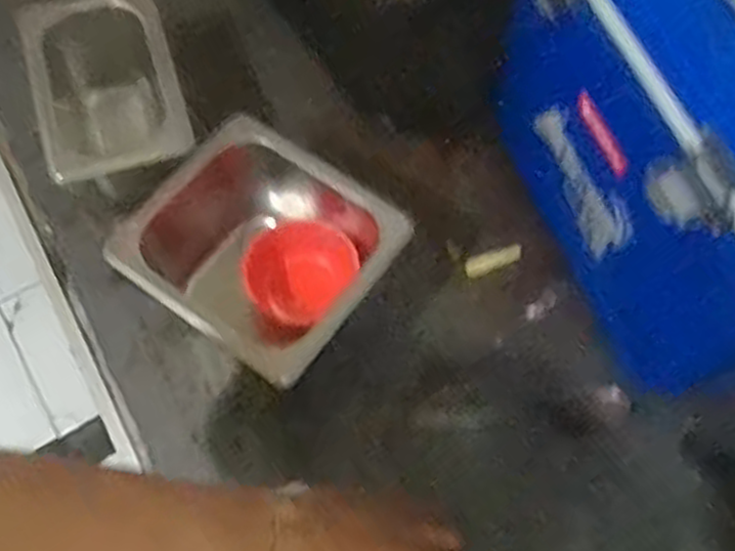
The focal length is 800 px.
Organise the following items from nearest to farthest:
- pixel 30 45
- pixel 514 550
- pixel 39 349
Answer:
pixel 514 550
pixel 30 45
pixel 39 349

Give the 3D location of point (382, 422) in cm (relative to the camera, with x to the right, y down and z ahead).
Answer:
(1.2, 11.5, 63.3)

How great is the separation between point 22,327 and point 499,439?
4.071ft

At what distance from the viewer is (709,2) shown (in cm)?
46.9

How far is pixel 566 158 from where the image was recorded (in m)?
0.616

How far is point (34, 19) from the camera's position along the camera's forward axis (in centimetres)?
67.6

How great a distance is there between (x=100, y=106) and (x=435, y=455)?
0.441 m

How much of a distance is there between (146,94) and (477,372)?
0.397 metres

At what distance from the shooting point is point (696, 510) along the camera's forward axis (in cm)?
60.6

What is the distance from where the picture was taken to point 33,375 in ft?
5.183

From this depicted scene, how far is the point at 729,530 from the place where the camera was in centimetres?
60.0

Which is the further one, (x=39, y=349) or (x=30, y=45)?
(x=39, y=349)

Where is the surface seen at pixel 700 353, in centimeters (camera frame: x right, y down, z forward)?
(24.6, 5.8, 59.7)

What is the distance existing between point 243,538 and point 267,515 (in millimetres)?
19

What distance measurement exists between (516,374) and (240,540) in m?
0.276

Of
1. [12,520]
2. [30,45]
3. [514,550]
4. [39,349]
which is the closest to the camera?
[12,520]

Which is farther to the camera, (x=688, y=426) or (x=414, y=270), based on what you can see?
(x=414, y=270)

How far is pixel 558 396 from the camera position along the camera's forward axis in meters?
0.629

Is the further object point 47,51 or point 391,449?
point 47,51

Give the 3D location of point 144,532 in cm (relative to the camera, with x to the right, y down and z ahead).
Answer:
(-11.3, 13.0, 40.8)

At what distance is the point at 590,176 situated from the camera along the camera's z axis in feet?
1.974

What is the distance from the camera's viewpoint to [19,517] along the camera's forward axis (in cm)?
36.1

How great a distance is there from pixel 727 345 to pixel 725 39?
9.03 inches
